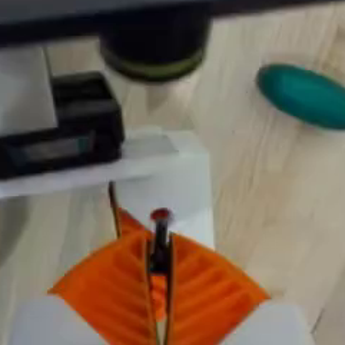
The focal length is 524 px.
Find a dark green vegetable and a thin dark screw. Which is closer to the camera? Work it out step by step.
Dark green vegetable: at (312, 96), depth ≈ 37.2 cm
Thin dark screw: at (159, 258), depth ≈ 18.8 cm
Compare the depths: 18.8 < 37.2
Closer to the camera: thin dark screw
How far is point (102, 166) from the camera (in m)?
0.195
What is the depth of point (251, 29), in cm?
37.0
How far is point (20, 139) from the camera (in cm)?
18.3
